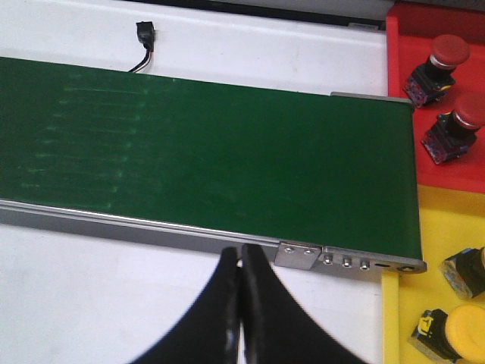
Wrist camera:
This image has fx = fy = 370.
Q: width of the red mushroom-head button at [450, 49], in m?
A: 0.036 meters
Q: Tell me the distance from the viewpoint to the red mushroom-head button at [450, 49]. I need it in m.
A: 0.370 meters
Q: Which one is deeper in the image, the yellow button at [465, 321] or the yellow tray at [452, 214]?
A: the yellow tray
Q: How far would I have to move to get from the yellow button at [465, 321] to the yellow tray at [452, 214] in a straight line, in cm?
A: 14.1 centimeters
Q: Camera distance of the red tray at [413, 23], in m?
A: 0.467 meters
